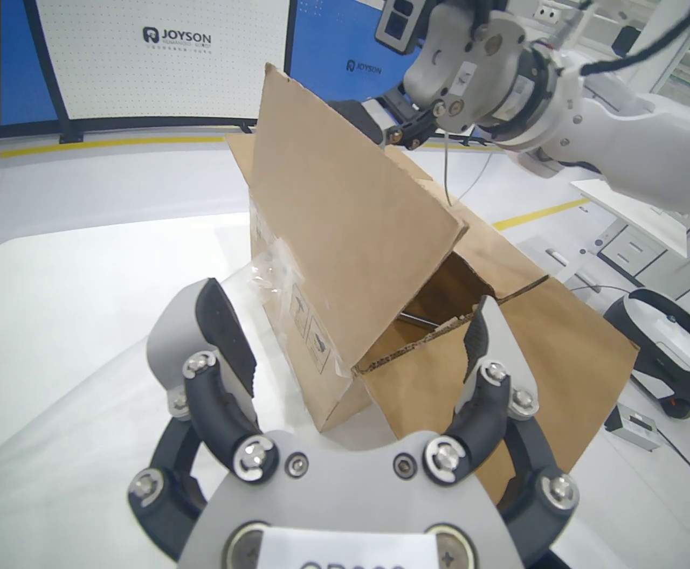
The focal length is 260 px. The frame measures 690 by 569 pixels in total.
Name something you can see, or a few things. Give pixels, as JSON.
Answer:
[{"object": "box", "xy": [302, 344]}]

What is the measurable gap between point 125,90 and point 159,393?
219.8 cm

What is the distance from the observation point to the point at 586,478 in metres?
0.86

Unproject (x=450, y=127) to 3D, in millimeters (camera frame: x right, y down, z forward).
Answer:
(73, -115, 184)

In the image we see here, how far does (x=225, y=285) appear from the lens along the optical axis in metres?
0.38

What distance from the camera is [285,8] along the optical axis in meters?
1.61

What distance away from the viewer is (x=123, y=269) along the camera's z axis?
355 millimetres

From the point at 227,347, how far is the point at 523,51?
0.816ft

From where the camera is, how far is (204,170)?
1624 mm

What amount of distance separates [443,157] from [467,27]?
3.17 meters

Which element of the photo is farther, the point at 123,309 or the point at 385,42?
the point at 123,309

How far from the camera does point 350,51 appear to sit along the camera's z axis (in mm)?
2006

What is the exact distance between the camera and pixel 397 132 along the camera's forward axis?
17.1 cm

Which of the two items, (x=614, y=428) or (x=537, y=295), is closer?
(x=537, y=295)

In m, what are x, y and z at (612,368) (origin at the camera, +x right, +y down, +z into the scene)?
(0.234, 0.075, 0.213)

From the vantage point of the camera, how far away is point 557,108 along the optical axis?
0.18 m

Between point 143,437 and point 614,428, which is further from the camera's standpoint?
point 614,428

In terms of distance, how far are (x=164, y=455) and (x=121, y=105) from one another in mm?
2389
